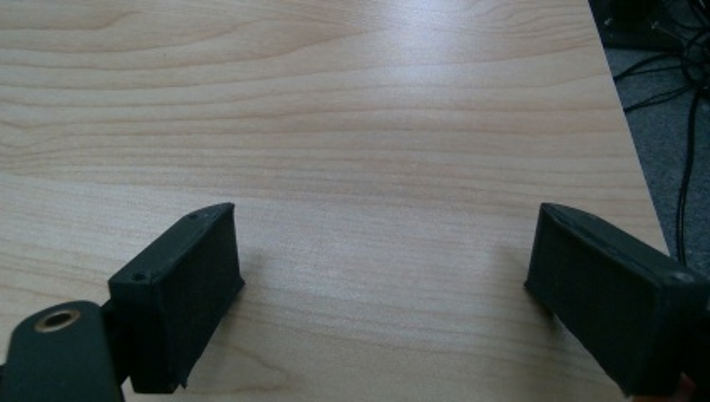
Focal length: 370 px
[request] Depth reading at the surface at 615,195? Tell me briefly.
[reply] About 0.115 metres.
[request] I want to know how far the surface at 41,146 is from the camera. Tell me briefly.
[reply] Depth: 0.124 metres.
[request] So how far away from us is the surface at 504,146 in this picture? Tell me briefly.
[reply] Looks like 0.125 metres.
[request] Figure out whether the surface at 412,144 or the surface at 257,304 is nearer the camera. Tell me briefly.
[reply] The surface at 257,304, it seems.
